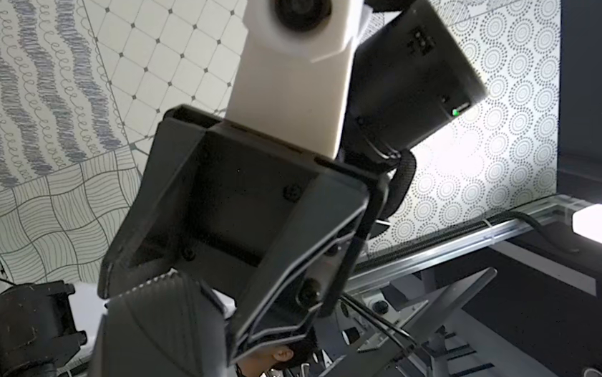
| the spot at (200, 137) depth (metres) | 0.204 |
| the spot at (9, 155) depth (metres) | 0.650 |
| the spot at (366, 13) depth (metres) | 0.196 |
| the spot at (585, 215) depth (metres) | 0.908 |
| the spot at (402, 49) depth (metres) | 0.266 |
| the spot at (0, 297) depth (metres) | 0.375 |
